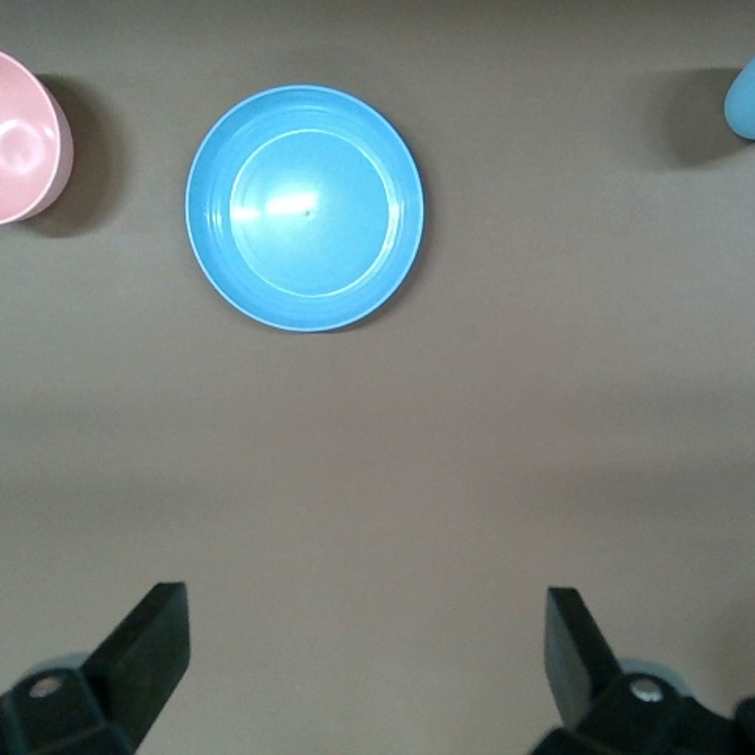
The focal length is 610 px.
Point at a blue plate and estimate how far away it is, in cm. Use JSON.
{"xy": [305, 189], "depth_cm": 51.7}
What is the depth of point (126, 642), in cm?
12.0
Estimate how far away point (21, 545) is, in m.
0.59
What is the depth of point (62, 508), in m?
0.58
